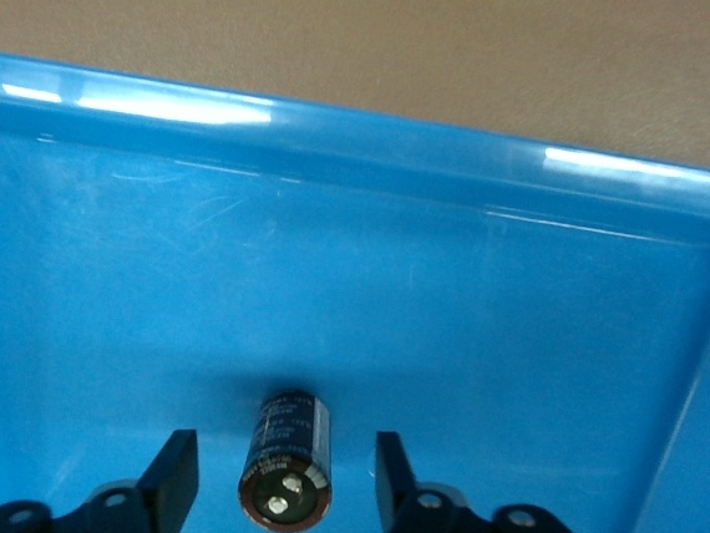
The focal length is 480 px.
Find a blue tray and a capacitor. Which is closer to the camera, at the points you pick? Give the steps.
Blue tray: pixel (411, 308), depth ≈ 18.4 cm
Capacitor: pixel (287, 460), depth ≈ 14.9 cm
Compare the depths: 14.9 < 18.4
Closer: capacitor
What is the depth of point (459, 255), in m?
0.178
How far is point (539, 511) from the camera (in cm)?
10.6
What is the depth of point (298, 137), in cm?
14.6
